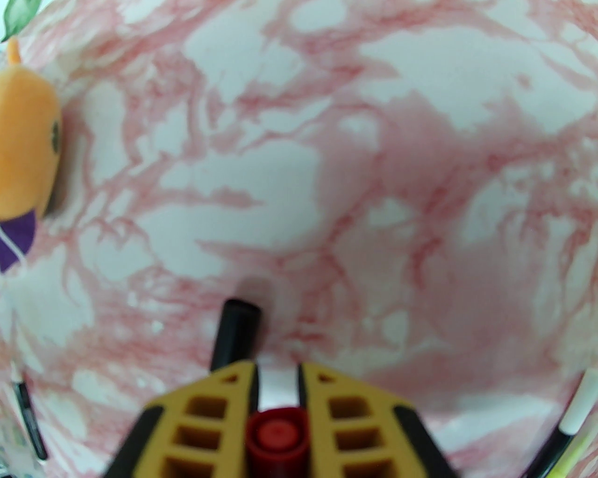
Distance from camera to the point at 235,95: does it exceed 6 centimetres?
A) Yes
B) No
A
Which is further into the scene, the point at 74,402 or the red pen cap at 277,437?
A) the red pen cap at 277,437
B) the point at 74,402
B
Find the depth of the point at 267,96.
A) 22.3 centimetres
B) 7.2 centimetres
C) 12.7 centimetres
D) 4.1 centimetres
C
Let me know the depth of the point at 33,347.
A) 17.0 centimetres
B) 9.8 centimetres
A
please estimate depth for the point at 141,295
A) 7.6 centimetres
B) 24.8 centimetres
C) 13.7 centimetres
C
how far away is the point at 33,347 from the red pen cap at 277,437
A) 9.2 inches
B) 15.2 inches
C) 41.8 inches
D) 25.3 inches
A
